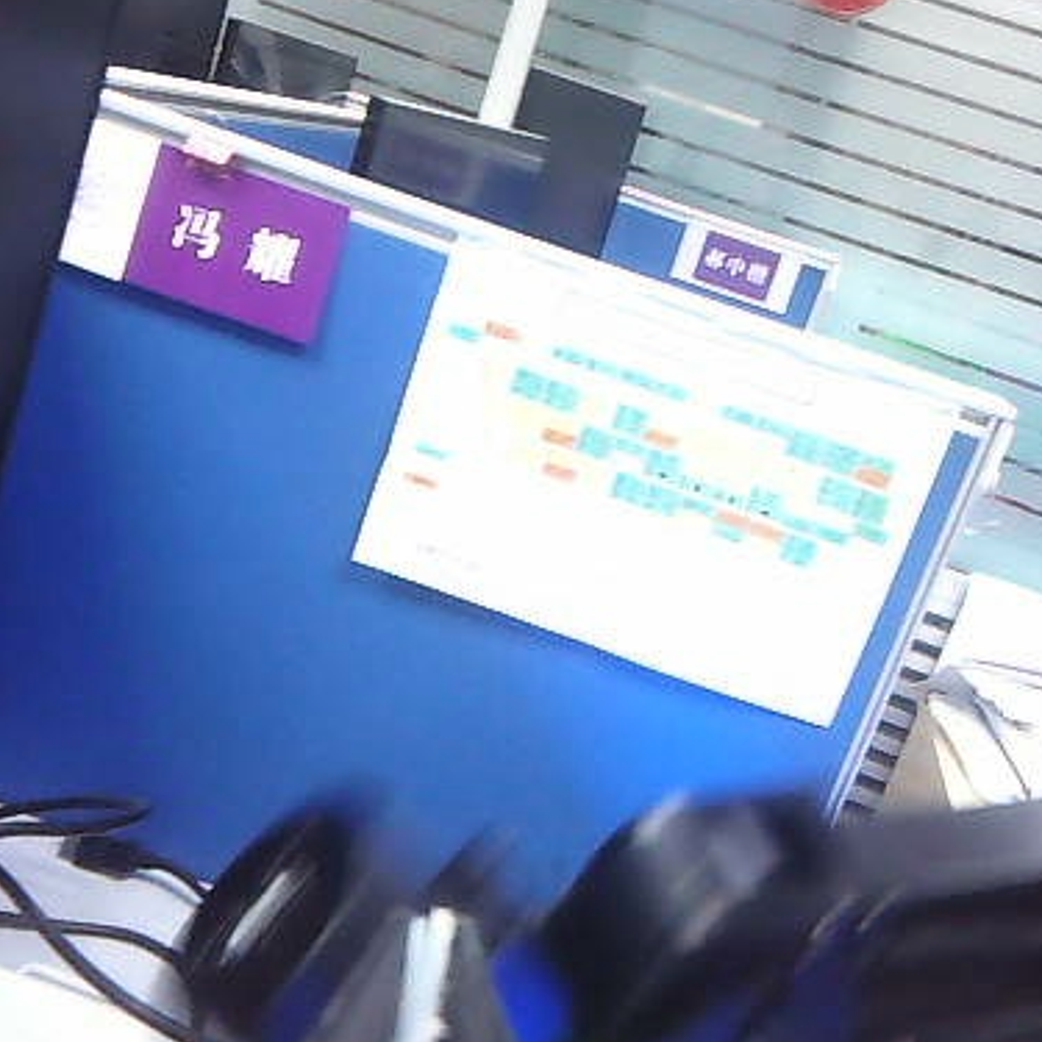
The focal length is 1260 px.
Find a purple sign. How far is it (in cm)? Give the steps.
Pixel: (240, 245)
Edges: (142, 211), (331, 277)
Size in the image = √((331 − 142)² + (277 − 211)²) = 200 px
True size ≈ 10.7 cm
Depth = focal length × true size / size in the image = 1260 × 10.7 / 200 = 67.4 cm
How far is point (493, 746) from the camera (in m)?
0.714
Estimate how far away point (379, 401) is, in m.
0.679
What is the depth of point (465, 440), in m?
0.677
